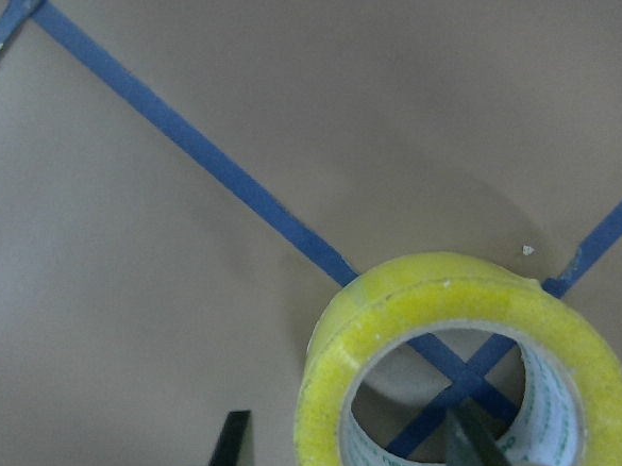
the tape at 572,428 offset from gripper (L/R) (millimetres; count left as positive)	-77
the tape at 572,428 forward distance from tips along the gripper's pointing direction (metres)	0.007
